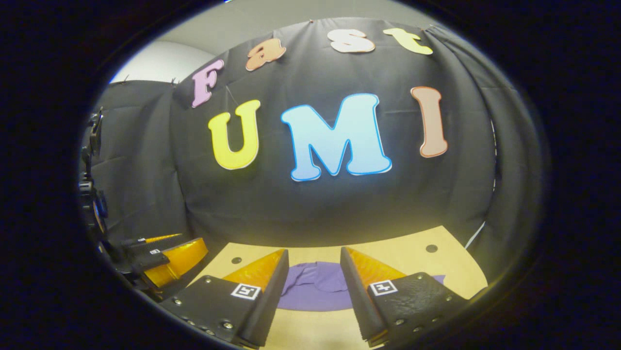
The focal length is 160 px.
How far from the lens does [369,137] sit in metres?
0.49

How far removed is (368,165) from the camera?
0.51 meters

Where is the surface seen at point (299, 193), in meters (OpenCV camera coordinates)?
(-0.048, 0.066, 0.606)

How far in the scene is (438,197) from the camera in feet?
1.68

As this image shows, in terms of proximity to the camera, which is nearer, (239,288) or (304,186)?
(239,288)

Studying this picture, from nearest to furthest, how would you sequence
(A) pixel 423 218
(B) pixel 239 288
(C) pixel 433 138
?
(B) pixel 239 288
(C) pixel 433 138
(A) pixel 423 218

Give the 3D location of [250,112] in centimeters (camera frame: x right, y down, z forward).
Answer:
(-25.1, -31.2, 55.2)

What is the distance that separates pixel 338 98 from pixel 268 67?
37.5 cm

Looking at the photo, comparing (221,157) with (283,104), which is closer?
(283,104)

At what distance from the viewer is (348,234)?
2.028 ft

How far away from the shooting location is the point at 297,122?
534 millimetres

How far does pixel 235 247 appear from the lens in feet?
2.26

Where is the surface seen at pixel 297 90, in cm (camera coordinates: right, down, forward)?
(-5.4, -39.1, 51.9)

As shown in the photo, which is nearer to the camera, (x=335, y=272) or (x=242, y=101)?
(x=335, y=272)

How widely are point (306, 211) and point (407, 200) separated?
1.381 ft

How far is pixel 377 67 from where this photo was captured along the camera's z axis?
1.451 feet

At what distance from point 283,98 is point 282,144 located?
0.21 meters

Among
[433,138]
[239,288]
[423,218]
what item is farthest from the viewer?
[423,218]

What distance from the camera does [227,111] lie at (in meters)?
0.57

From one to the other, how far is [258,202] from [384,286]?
65.9cm

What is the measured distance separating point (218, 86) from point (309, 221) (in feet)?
2.80

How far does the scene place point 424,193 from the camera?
52.0cm

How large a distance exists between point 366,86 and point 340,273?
0.79 metres
